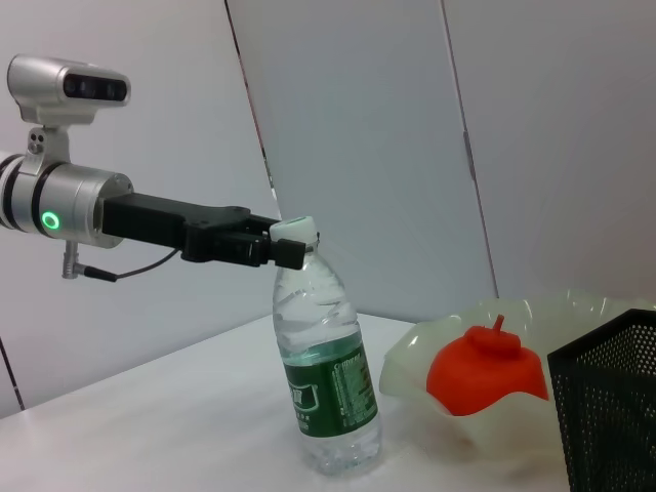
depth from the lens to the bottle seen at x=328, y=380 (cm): 42.3
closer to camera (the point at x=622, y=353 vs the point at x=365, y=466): point at x=622, y=353
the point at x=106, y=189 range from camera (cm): 44.0
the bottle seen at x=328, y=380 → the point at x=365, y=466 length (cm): 7.0
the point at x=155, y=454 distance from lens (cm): 55.3
